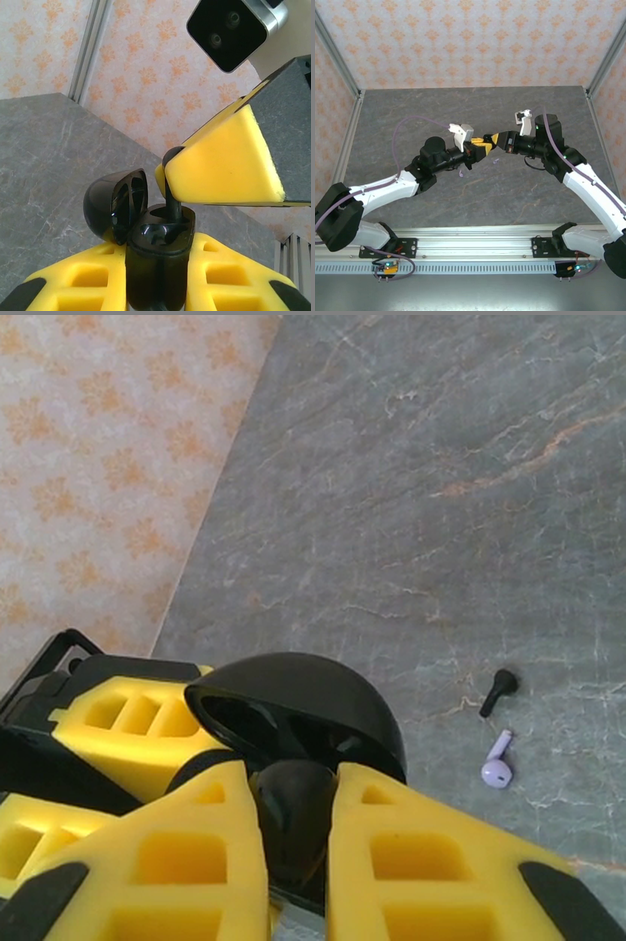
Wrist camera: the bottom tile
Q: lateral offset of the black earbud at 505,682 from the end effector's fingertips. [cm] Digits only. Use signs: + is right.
12.3
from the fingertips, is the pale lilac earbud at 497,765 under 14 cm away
Nope.
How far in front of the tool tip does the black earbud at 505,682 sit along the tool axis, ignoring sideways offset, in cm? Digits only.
22.0
